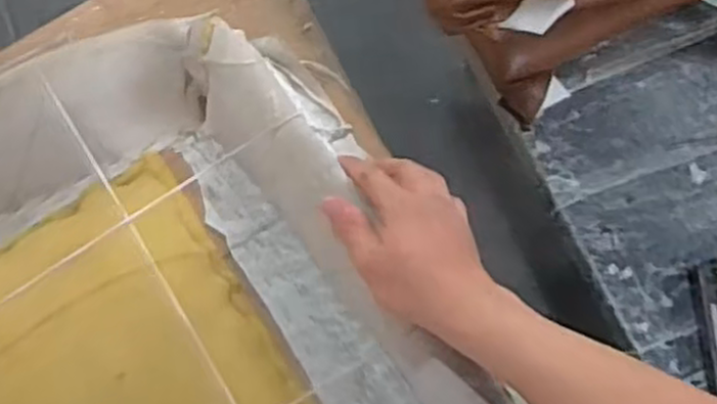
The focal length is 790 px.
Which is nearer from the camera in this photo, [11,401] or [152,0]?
[11,401]

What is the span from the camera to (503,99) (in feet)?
3.337

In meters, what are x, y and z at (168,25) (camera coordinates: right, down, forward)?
(-0.163, -0.152, 0.653)

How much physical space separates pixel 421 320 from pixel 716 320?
529 millimetres

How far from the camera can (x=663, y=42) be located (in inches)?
40.50

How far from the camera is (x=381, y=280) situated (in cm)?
58.8

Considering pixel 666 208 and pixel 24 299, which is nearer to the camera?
pixel 24 299

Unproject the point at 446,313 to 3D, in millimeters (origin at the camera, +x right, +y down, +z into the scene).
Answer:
(60, 75, 565)

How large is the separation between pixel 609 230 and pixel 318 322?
0.471 metres

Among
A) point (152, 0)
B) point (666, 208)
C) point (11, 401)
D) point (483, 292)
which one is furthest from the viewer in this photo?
point (666, 208)

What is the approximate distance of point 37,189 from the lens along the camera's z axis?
2.295ft

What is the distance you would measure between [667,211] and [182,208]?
0.611m

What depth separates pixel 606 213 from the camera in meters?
0.995

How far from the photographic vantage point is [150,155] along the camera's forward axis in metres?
0.704

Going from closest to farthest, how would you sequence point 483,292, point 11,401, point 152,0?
1. point 483,292
2. point 11,401
3. point 152,0

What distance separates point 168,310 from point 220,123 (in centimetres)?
16.8

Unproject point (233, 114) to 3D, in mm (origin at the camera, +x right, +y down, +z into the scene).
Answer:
(-108, -77, 670)

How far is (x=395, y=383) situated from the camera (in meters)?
0.662

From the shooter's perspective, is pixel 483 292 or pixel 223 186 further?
pixel 223 186

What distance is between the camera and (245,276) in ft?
2.228

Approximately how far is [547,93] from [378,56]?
1119 millimetres

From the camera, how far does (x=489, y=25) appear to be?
942 mm

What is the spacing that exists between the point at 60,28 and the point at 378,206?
14.99 inches
